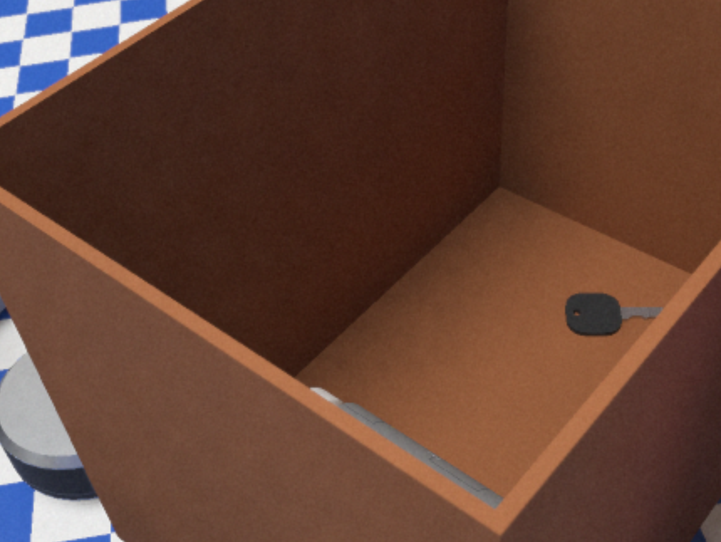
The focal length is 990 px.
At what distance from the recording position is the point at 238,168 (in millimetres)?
395

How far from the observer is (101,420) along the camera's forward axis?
34.1 cm

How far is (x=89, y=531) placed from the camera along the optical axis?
1.472 feet

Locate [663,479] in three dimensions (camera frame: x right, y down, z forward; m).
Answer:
(0.093, 0.064, 0.305)

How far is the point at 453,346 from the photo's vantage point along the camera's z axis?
0.51 meters

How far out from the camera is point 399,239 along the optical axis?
52.4 centimetres

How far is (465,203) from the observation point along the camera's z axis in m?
0.57

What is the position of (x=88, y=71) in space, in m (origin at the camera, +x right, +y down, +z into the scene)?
(-0.087, -0.064, 0.316)

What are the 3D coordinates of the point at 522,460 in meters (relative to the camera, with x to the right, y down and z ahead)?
(0.075, 0.087, 0.457)

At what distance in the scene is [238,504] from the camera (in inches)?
11.52

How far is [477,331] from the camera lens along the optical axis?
20.22 inches

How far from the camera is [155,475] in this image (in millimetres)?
337
